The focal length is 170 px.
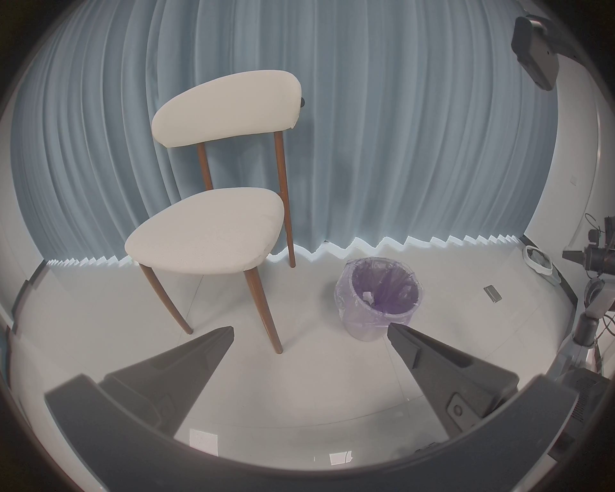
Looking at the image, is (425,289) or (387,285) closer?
(387,285)

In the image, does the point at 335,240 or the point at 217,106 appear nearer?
the point at 217,106

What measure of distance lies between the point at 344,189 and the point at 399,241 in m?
0.513

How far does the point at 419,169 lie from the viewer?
0.683 metres

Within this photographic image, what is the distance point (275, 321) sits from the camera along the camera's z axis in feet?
2.022

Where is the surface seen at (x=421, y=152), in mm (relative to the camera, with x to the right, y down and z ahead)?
(551, -456, 640)

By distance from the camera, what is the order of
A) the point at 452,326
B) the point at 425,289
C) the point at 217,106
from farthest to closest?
the point at 425,289
the point at 452,326
the point at 217,106

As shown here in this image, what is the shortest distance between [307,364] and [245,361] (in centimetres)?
21.3

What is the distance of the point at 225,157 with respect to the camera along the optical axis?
22.71 inches

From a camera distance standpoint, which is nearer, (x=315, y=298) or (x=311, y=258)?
(x=315, y=298)

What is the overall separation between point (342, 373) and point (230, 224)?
0.549 m

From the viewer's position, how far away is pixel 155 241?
0.276 meters

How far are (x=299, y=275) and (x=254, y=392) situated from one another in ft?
1.734

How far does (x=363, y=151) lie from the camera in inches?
24.70

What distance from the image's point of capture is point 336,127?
58.3 centimetres

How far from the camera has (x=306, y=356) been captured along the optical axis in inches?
19.92

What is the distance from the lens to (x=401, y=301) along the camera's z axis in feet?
1.561

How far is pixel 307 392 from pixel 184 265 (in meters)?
0.494

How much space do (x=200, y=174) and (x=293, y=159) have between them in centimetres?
40.9

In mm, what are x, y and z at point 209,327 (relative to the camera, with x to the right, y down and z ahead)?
(-401, 331, 577)

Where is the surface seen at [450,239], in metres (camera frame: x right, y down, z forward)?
(1.083, -0.054, 1.012)

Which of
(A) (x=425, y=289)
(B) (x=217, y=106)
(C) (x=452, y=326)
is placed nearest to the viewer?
(B) (x=217, y=106)

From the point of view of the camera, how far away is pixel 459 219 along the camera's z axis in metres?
0.865
